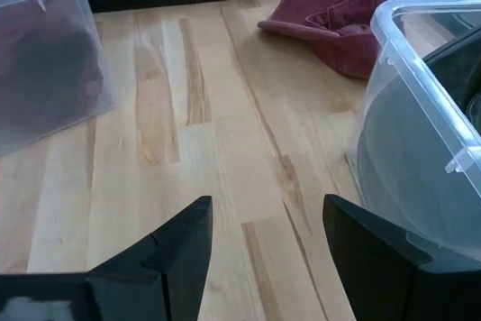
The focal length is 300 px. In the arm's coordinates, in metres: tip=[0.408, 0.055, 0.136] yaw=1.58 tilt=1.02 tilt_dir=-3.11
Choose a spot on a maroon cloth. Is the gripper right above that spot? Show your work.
Maroon cloth: pixel (329, 22)
Going straight down, the gripper lands at: (264, 304)
Error right in the picture ≈ 0.106 m
Error up in the picture ≈ 0.375 m
Picture right, in the arm's axes = (cos(yaw), sin(yaw)) = (cos(1.58), sin(1.58)) = (-0.009, 1.000)
Picture up, in the arm's axes = (-sin(yaw), cos(yaw)) = (-1.000, -0.009)
Move = error right × picture right + error up × picture up = 0.106 × (-0.009, 1.000) + 0.375 × (-1.000, -0.009) = (-0.376, 0.103) m
Goal = tip + move = (0.408, 0.055) + (-0.376, 0.103) = (0.032, 0.158) m
Length of the move = √((-0.376)² + 0.103²) = 0.390 m
Lined up (within 0.02 m)? 0.390 ≥ 0.02, so no
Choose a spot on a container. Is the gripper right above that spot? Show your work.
Container: pixel (34, 88)
Going straight down, the gripper lands at: (264, 304)
Error right in the picture ≈ -0.212 m
Error up in the picture ≈ 0.169 m
Picture right, in the arm's axes = (cos(yaw), sin(yaw)) = (cos(1.58), sin(1.58)) = (-0.009, 1.000)
Picture up, in the arm's axes = (-sin(yaw), cos(yaw)) = (-1.000, -0.009)
Move = error right × picture right + error up × picture up = -0.212 × (-0.009, 1.000) + 0.169 × (-1.000, -0.009) = (-0.167, -0.214) m
Goal = tip + move = (0.408, 0.055) + (-0.167, -0.214) = (0.241, -0.159) m
Length of the move = √((-0.167)² + (-0.214)²) = 0.271 m
Lined up (within 0.02 m)? 0.271 ≥ 0.02, so no
